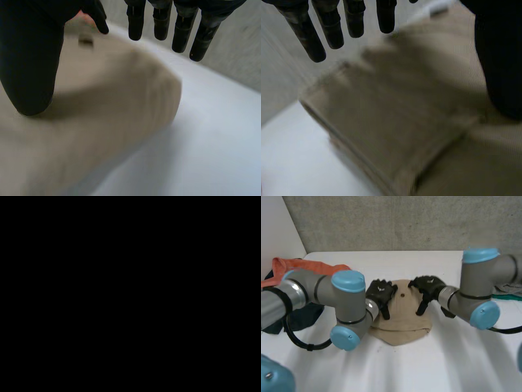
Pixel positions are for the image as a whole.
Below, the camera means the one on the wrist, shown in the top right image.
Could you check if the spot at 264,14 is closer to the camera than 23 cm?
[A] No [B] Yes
A
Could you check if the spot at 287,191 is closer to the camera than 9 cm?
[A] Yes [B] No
B
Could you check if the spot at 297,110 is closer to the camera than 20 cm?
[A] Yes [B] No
B
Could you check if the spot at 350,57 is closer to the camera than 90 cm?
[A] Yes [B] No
A
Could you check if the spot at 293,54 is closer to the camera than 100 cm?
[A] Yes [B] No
A
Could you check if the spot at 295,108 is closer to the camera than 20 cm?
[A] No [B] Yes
A
